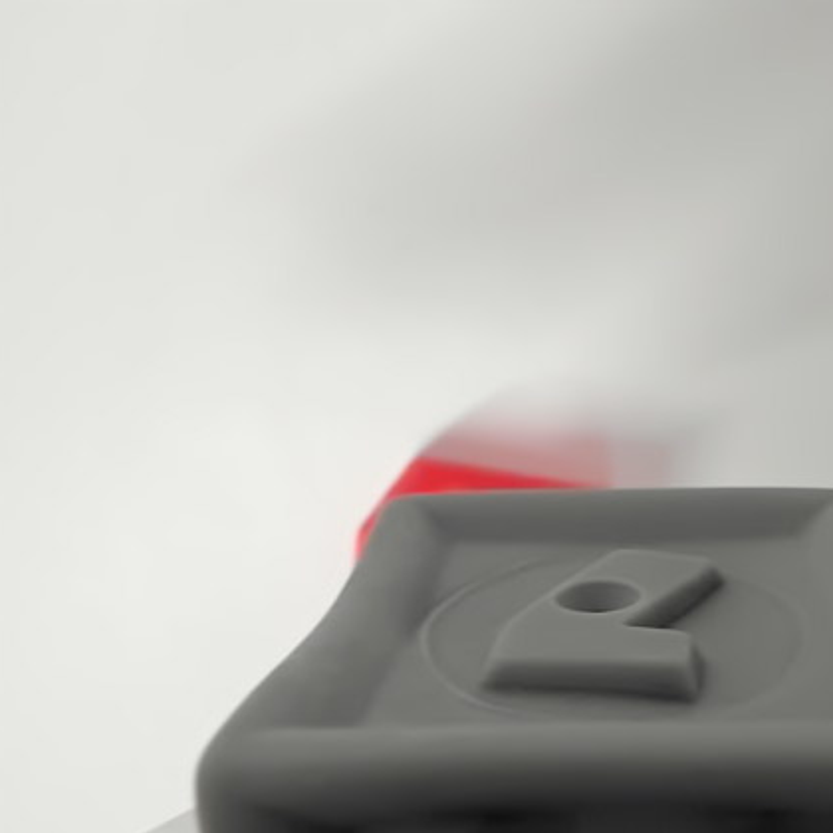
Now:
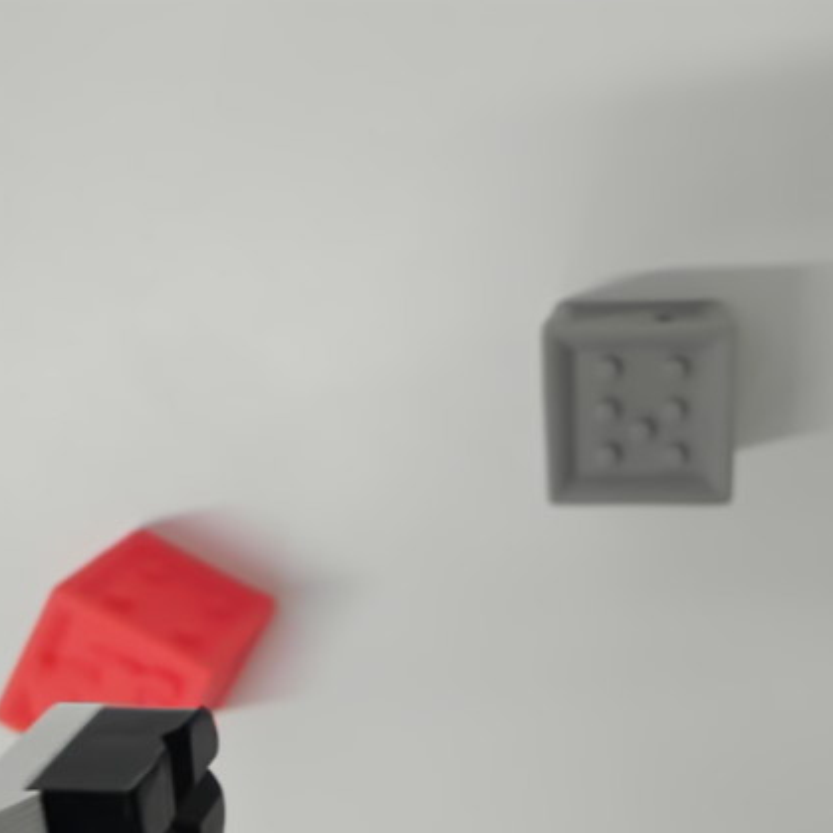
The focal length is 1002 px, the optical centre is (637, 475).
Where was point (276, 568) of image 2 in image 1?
[599, 445]
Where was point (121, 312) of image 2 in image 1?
[295, 170]
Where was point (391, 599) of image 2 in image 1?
[758, 432]
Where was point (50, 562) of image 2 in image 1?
[322, 544]
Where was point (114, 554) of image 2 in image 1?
[404, 485]
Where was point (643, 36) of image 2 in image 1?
out of view
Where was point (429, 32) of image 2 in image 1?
out of view
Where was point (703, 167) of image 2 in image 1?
out of view
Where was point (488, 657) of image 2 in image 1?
out of view
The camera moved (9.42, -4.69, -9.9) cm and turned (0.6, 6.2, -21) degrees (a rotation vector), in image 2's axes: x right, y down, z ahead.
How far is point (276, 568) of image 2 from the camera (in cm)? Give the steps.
Same point in image 1: (599, 445)
Lens distortion: small
Without the rotation = (599, 445) rotated by (-0.6, -6.2, 21) degrees = (504, 424)
Parallax in x = 504 − 276 = 228 px
Pixels from centre = 504 − 637 = -133 px
Depth = (focal length × move right − pixels from centre × move ahead) ÷ parallax = (1002 × 9.42 − (-133) × (-9.9)) ÷ 228 = (9438.84 − 1316.7) ÷ 228 = 8122.14 ÷ 228 = 35.6 cm
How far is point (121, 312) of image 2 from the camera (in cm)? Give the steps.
Same point in image 1: (295, 170)
Lens distortion: small
Without the rotation = (295, 170) rotated by (-0.6, -6.2, 21) degrees = (310, 45)
Parallax in y = 45 − 312 = -267 px
Pixels from centre = 45 − 475 = -430 px
Depth = (focal length × move down − pixels from centre × move ahead) ÷ parallax = (1002 × (-4.69) − (-430) × (-9.9)) ÷ (-267) = (-4699.38 − 4257) ÷ (-267) = -8956.38 ÷ (-267) = 33.5 cm
